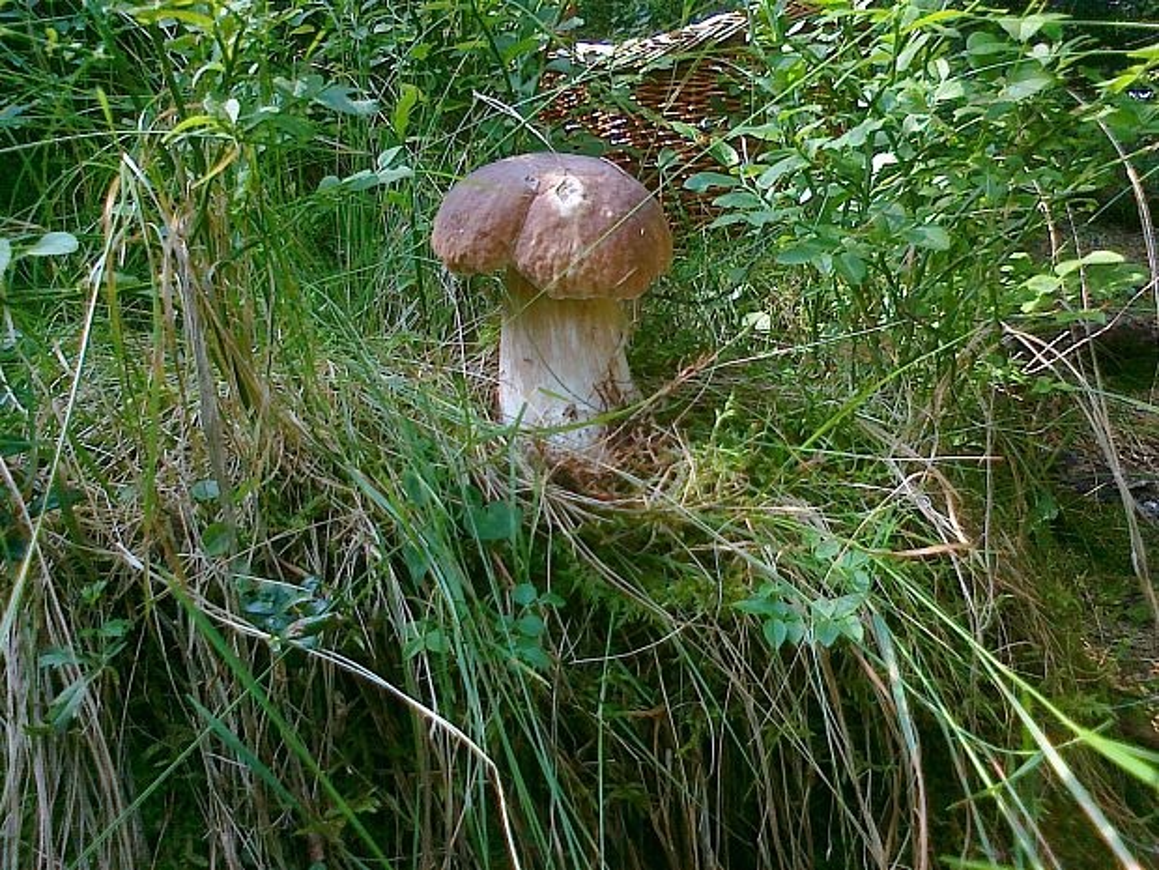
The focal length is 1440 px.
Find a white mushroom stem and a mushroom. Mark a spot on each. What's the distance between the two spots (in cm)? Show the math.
White mushroom stem: pixel (561, 363), depth ≈ 74.3 cm
Mushroom: pixel (558, 281), depth ≈ 68.4 cm
Gap in the image plane ≈ 3.6 cm
Depth gap = 74.3 - 68.4 = 5.9 cm
Straight-line distance = √(gap in the image plane² + depth gap²) = √(3.6² + 5.9²) = 6.9 cm
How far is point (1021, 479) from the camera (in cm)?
73.8
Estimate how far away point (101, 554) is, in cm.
59.0
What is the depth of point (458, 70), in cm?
81.3
